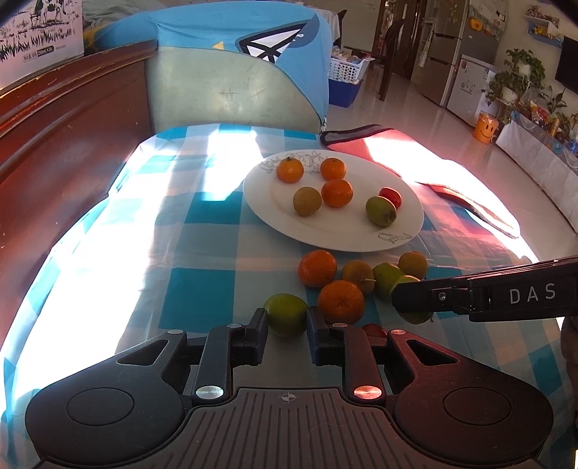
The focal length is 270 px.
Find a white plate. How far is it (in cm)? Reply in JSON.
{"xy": [274, 216], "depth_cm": 25.3}
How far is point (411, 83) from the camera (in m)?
3.112
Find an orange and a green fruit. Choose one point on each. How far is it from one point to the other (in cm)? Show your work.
Orange: pixel (341, 301), depth ≈ 17.8 cm
Green fruit: pixel (287, 314), depth ≈ 15.0 cm
Gap in the image plane ≈ 3.7 cm
Depth gap = 17.8 - 15.0 = 2.8 cm
Distance = √(gap in the image plane² + depth gap²) = √(3.7² + 2.8²) = 4.6 cm
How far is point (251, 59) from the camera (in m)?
0.351
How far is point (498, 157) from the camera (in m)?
1.700
